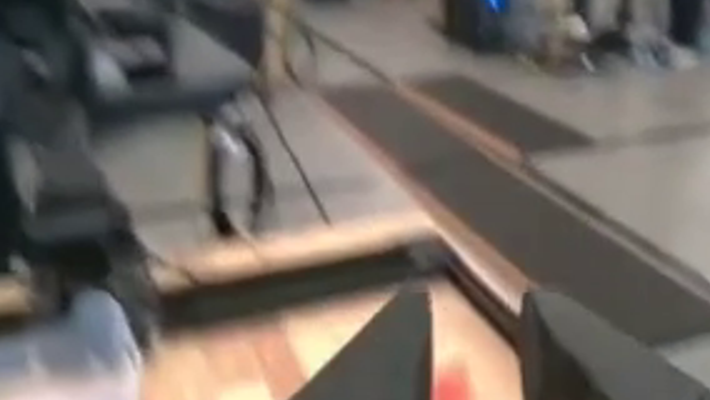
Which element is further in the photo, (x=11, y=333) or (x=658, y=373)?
(x=11, y=333)

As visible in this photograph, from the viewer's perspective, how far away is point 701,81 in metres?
4.60

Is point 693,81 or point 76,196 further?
point 693,81

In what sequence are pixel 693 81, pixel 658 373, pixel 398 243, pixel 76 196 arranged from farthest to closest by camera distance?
1. pixel 693 81
2. pixel 398 243
3. pixel 76 196
4. pixel 658 373

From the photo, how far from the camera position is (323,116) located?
409.9cm

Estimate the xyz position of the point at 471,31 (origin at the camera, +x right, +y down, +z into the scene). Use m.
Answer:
(0.757, -1.089, 5.168)

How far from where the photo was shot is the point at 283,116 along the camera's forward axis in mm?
4100

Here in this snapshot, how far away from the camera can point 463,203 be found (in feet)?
10.14

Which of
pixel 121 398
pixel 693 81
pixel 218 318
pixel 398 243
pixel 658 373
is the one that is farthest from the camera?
pixel 693 81

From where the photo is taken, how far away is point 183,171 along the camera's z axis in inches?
128.67

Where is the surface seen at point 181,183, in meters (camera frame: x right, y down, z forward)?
(-0.661, -0.064, 3.154)

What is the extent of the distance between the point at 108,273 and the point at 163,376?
0.352ft

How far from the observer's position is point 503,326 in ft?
2.53

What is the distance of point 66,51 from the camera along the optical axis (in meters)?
0.56

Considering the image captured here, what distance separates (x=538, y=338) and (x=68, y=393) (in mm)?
555

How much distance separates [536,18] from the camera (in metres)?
5.05

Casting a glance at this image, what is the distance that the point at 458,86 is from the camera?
458.7cm

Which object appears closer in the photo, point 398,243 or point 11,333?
point 11,333

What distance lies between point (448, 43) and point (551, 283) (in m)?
3.22

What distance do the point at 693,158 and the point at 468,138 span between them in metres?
1.01

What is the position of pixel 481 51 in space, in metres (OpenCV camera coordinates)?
(0.823, -0.962, 5.178)

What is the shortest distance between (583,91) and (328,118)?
1.46m

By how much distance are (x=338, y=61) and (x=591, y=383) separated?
16.629ft
